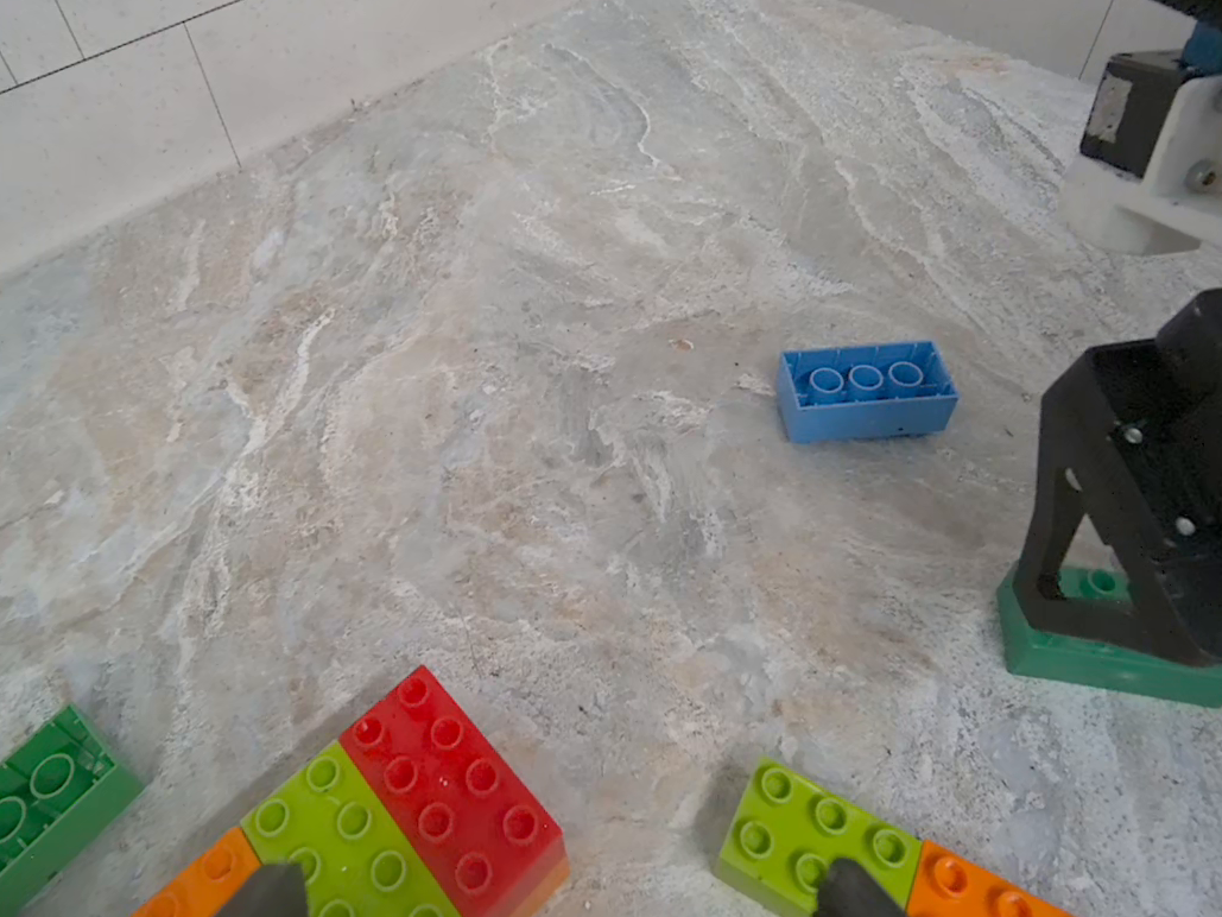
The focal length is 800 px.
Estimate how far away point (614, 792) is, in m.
0.25
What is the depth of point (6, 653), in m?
0.30
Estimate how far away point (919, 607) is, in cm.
27.9
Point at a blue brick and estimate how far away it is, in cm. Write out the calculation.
Pixel: (833, 408)
Edge pixels: (863, 347), (870, 438)
Size in pixels = √((870 - 863)² + (438 - 347)²) = 91 px
True size ≈ 3.9 cm
Depth = focal length · true size / size in pixels = 800 · 3.9 / 91 = 34.3 cm
